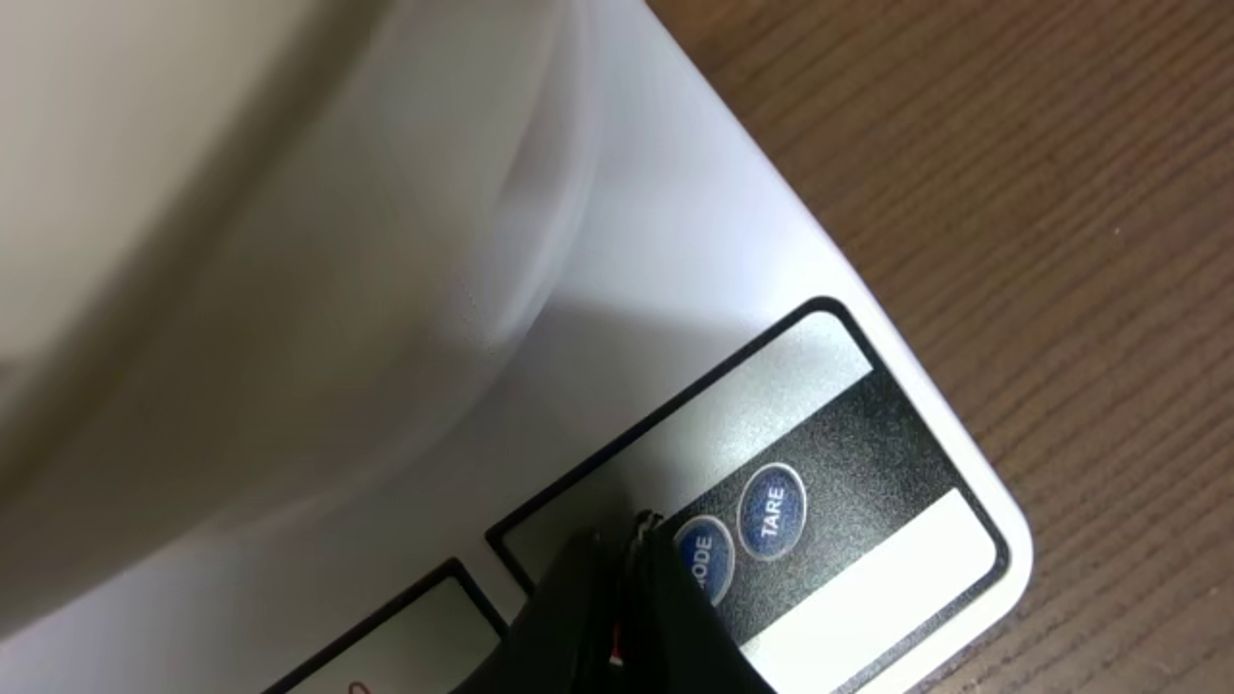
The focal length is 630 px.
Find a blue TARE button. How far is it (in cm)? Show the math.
Location: (774, 498)
Edges: (771, 463), (771, 560)
Apparent size = 560 − 463 = 97 px
Physical size ≈ 1.5 cm
Distance from the camera = focal length × physical size / apparent size = 630 × 1.5 / 97 = 9.7 cm
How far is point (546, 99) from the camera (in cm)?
10.5
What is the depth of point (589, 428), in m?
0.10
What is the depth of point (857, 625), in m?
0.10
